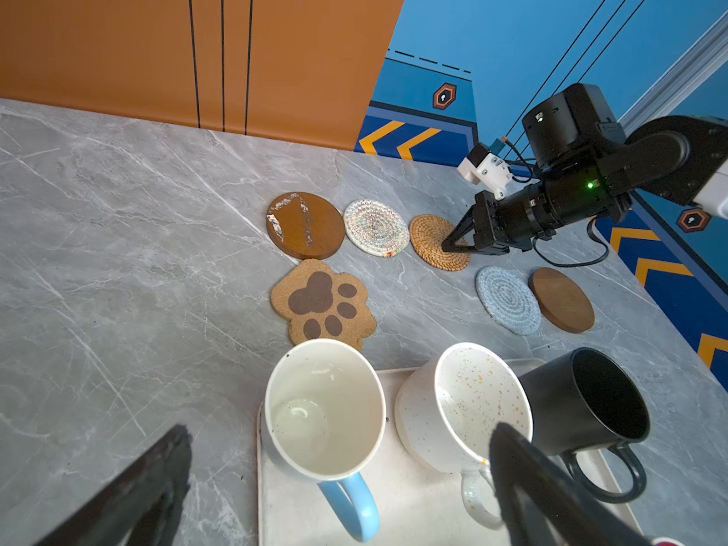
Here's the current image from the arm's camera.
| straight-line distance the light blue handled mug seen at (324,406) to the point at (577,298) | 470 mm |
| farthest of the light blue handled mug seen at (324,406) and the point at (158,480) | the light blue handled mug seen at (324,406) |
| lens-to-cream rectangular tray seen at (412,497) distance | 292 mm |
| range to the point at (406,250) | 468 mm |
